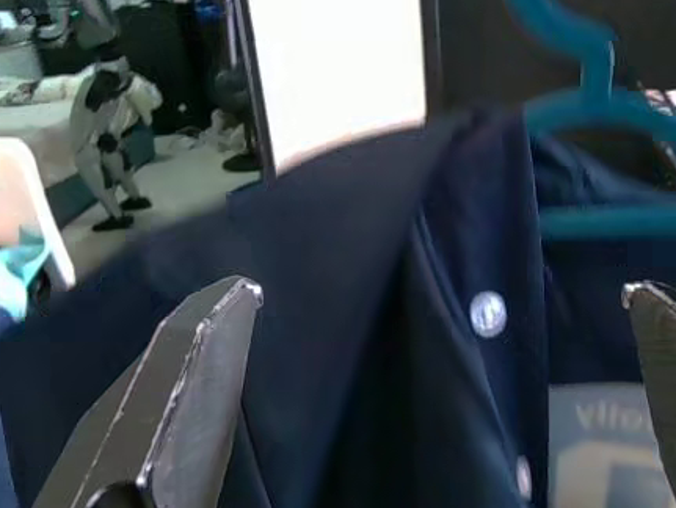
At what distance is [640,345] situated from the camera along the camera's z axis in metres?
0.101

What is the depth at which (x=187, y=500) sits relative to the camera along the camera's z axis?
0.079m

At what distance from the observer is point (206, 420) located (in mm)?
85

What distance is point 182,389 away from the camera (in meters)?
0.081

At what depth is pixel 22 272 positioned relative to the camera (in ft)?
2.941

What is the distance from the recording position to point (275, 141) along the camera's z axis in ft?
3.823

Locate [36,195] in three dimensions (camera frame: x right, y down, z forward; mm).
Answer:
(-410, -82, 916)

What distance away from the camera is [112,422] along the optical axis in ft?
0.252

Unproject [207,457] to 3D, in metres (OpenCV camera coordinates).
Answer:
(-0.016, 0.026, 0.085)

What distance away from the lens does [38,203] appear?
917 mm

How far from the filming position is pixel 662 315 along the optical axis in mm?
94
